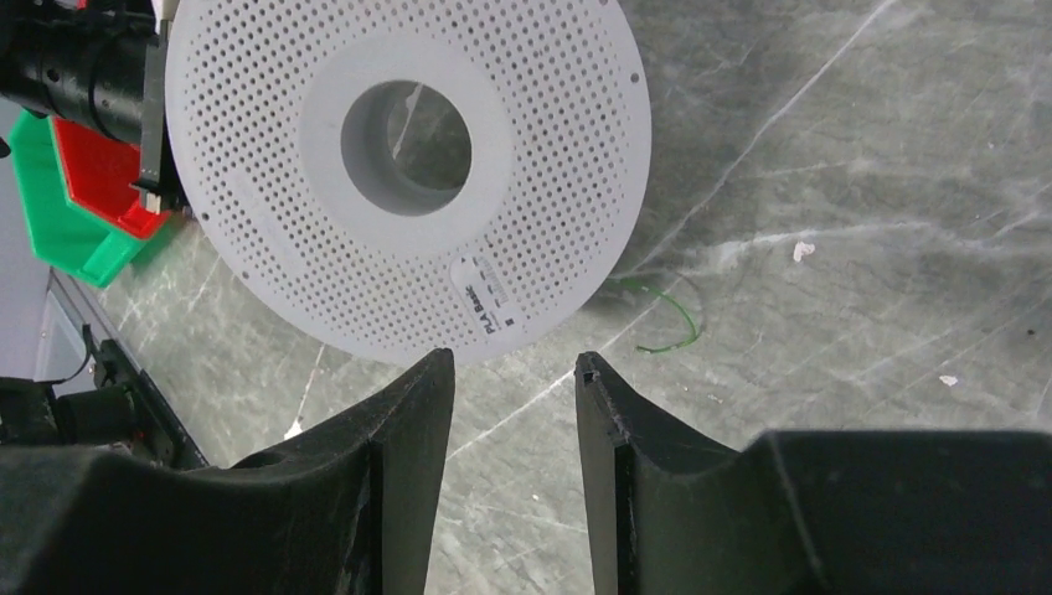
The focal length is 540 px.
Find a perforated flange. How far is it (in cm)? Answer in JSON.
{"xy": [396, 279], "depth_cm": 23.9}
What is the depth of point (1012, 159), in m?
0.203
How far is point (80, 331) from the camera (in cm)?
69.3
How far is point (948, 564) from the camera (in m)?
0.029
